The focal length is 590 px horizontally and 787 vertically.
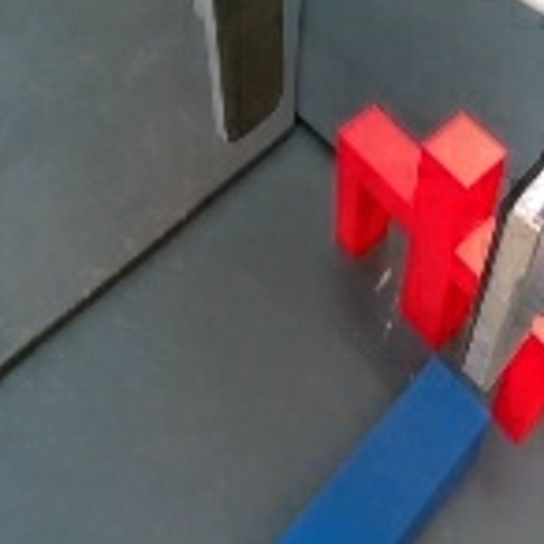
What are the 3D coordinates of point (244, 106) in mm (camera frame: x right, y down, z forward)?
(-7, -30, 146)

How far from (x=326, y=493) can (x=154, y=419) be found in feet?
0.380

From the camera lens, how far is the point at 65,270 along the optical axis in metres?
0.370

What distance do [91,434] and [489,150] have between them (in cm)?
24.3

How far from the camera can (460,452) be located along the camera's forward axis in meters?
0.272

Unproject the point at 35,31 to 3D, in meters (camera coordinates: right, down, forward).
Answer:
(-0.139, -0.106, 0.364)

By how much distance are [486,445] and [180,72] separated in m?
0.265

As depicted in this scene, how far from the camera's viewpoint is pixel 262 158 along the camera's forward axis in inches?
17.43

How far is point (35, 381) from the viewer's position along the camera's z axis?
0.355m

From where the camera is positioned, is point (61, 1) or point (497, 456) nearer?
point (497, 456)

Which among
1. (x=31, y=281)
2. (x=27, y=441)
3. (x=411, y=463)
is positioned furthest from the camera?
(x=31, y=281)

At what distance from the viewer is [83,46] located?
1.233ft

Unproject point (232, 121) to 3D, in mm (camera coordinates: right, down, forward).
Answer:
(-9, -27, 146)

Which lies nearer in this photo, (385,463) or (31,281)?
(385,463)

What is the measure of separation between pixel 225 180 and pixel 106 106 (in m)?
0.086

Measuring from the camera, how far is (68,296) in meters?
0.371

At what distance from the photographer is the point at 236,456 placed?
0.320 metres

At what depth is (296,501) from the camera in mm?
304

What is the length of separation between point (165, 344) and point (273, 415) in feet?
0.254

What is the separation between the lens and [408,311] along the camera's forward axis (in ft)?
1.163

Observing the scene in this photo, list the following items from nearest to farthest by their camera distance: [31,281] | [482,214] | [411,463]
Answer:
[411,463] → [482,214] → [31,281]

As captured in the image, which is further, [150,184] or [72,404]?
[150,184]

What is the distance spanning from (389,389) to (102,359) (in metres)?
0.173
